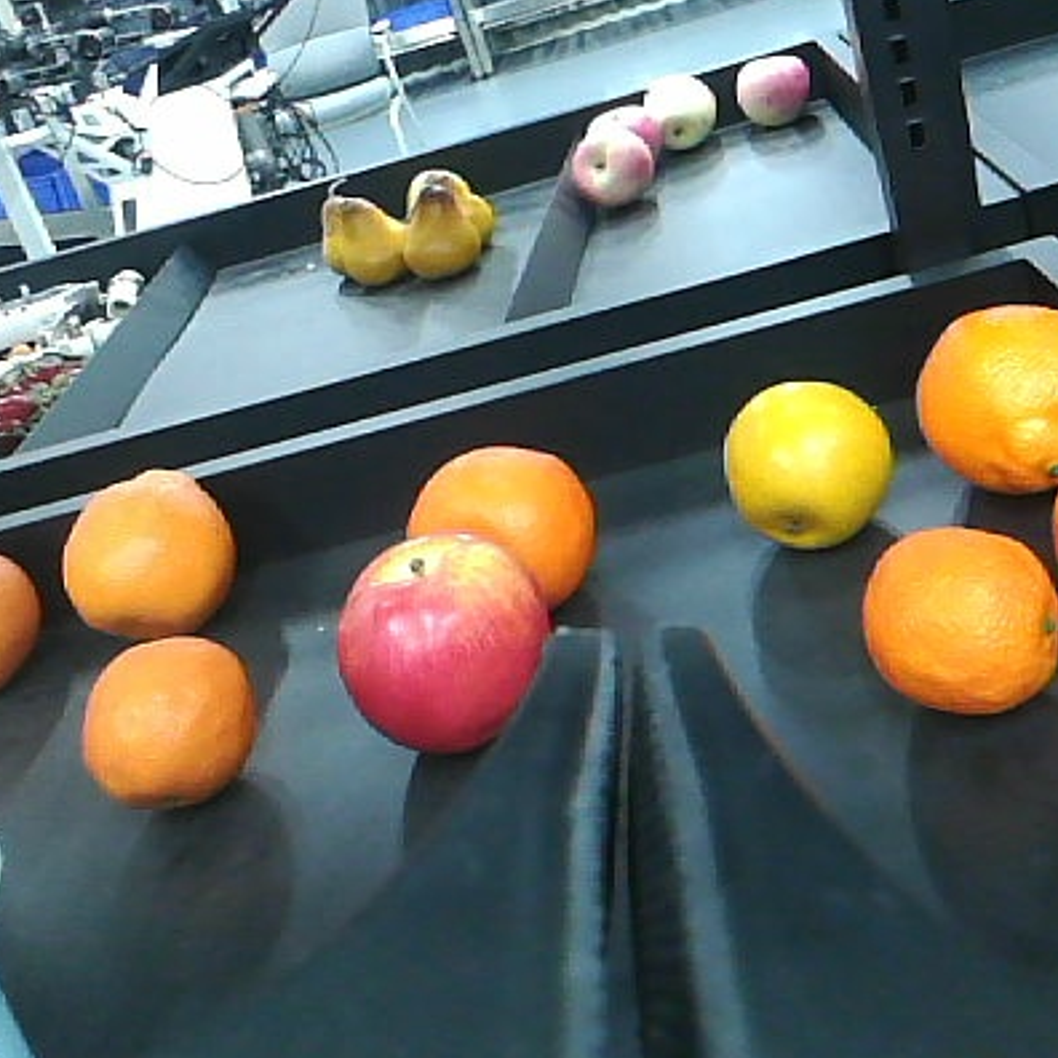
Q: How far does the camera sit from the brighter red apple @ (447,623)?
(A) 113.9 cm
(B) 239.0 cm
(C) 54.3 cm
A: (C) 54.3 cm
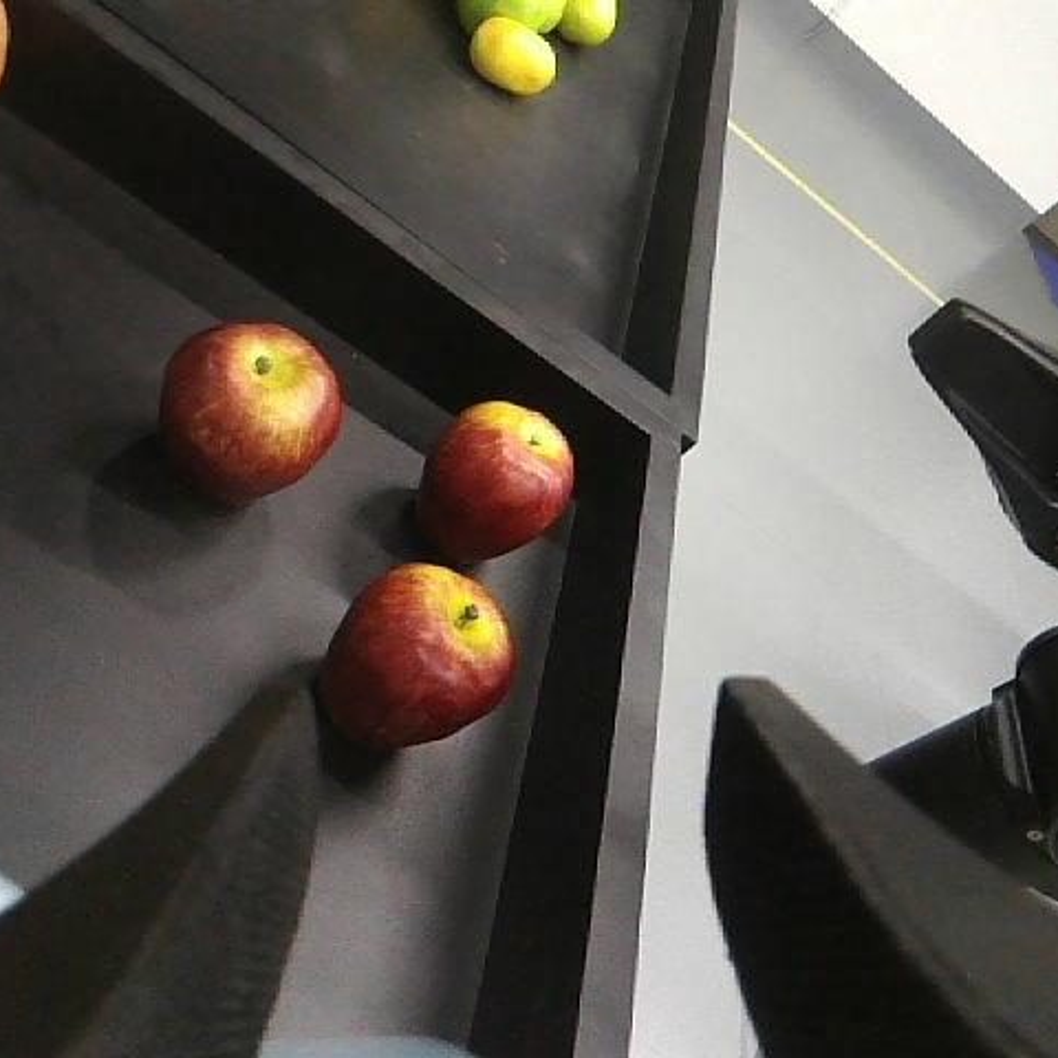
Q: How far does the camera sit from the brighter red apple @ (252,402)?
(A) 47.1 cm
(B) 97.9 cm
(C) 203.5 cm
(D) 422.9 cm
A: (A) 47.1 cm
